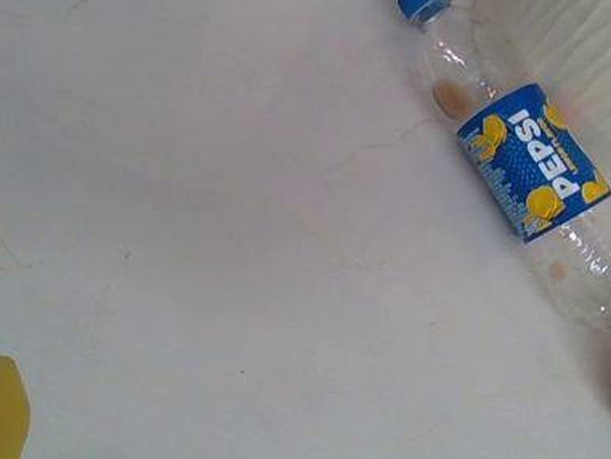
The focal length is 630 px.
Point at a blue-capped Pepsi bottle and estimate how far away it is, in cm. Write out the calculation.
Pixel: (592, 252)
Endpoints: (485, 177), (565, 126)
Size in pixels = sqrt((565 - 485)^2 + (177 - 126)^2) = 95 px
Physical size ≈ 5.2 cm
Distance = focal length * physical size / size in pixels = 630 * 5.2 / 95 = 34.5 cm
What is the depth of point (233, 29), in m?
0.381
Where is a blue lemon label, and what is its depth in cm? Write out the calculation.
Pixel: (542, 180)
Endpoints: (496, 103), (568, 218)
Size in pixels = sqrt((568 - 496)^2 + (218 - 103)^2) = 136 px
Physical size ≈ 7.4 cm
Distance = focal length * physical size / size in pixels = 630 * 7.4 / 136 = 34.3 cm
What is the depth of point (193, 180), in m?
0.331
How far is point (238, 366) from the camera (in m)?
0.297
